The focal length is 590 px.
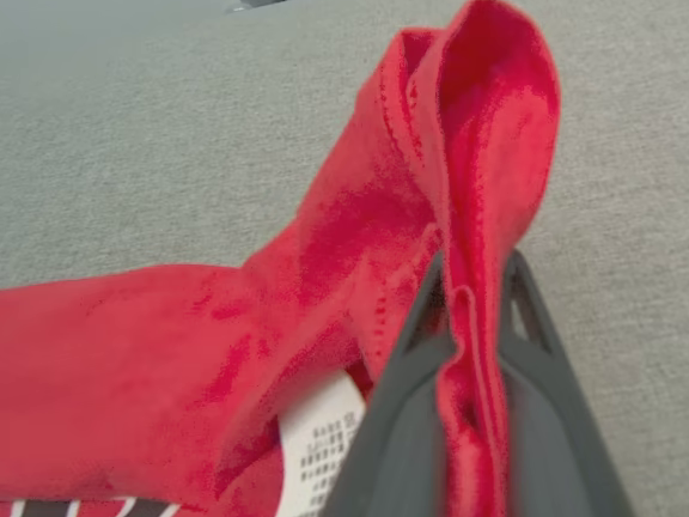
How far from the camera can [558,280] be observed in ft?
0.56

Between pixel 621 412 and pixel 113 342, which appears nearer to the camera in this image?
pixel 621 412

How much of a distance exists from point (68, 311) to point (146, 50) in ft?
0.68

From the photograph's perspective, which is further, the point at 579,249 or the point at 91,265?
the point at 91,265

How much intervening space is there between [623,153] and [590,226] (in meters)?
0.04

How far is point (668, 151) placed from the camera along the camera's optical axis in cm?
18.7

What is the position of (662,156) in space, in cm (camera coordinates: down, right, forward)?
(-3.6, 11.1, 18.6)

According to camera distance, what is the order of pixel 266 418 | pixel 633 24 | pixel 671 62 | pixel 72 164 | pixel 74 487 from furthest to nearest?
pixel 72 164 → pixel 633 24 → pixel 671 62 → pixel 74 487 → pixel 266 418

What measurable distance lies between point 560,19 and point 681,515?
0.728ft

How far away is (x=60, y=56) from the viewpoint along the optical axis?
15.46 inches

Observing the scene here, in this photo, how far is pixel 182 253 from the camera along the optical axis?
223 mm

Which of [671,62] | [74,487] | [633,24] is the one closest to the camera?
[74,487]

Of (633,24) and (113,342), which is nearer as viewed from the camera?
(113,342)

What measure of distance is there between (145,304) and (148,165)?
93 millimetres

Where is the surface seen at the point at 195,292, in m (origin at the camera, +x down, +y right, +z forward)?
(0.010, -0.043, 0.191)

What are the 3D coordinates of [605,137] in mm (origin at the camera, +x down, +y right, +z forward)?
(-45, 96, 200)

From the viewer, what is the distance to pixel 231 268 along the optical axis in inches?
7.75

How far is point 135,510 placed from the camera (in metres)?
0.16

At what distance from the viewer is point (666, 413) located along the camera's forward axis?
0.450 ft

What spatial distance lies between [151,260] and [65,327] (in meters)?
0.04

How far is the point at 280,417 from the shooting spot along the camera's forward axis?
0.14 metres

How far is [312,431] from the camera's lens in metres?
0.13

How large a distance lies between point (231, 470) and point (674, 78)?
208 mm
